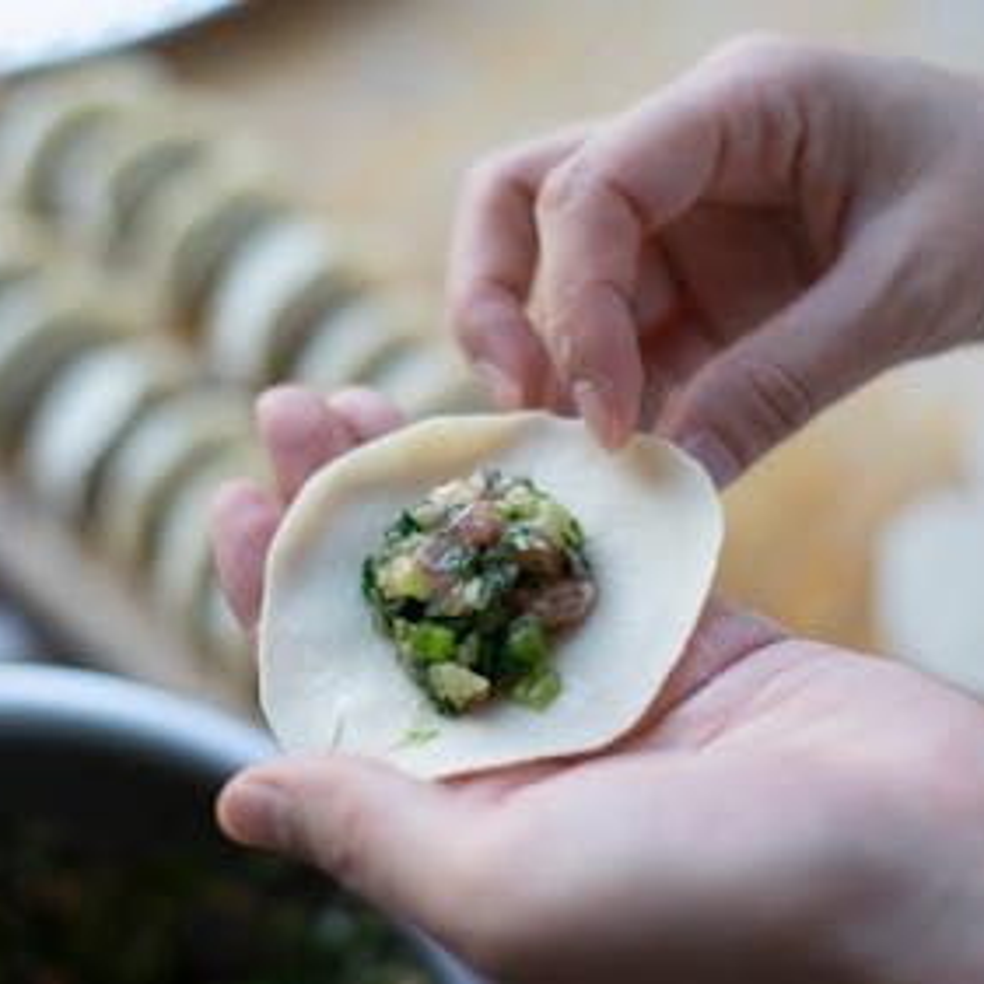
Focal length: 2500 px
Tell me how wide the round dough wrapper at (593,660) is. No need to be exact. ~4 inches
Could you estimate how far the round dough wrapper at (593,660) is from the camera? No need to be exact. ~18 inches
